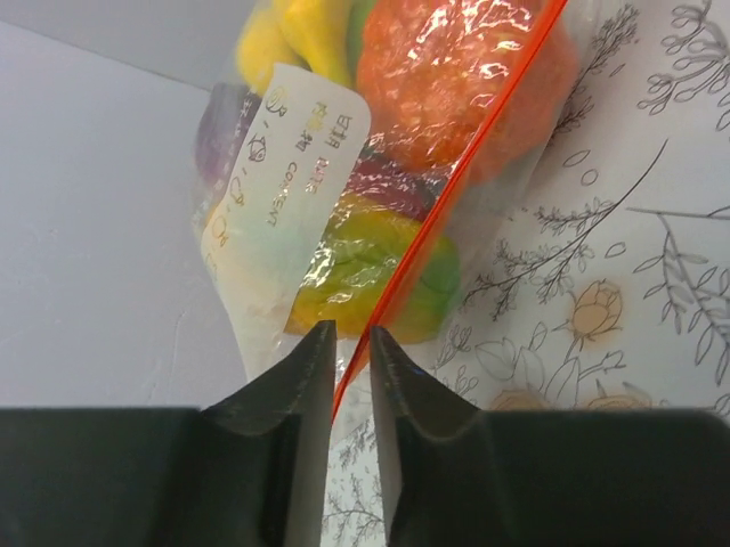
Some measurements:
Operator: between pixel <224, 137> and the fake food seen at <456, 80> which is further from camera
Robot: Between pixel <224, 137> and the fake food seen at <456, 80>, the object deeper in the scene is pixel <224, 137>.
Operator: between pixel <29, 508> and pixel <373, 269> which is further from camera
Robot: Between pixel <29, 508> and pixel <373, 269>, the object deeper in the scene is pixel <373, 269>.
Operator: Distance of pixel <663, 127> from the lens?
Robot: The photo places pixel <663, 127> at a depth of 13.5 centimeters.
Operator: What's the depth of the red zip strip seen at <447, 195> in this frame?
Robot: The red zip strip seen at <447, 195> appears at a camera distance of 13.7 centimeters.
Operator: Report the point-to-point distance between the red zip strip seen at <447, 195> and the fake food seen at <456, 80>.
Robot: The 3D distance between the red zip strip seen at <447, 195> and the fake food seen at <456, 80> comes to 3.8 centimeters.
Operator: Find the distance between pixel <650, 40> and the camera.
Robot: Judging by eye, pixel <650, 40> is 14.6 centimeters from the camera.
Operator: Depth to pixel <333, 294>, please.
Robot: Pixel <333, 294> sits 15.4 centimeters from the camera.
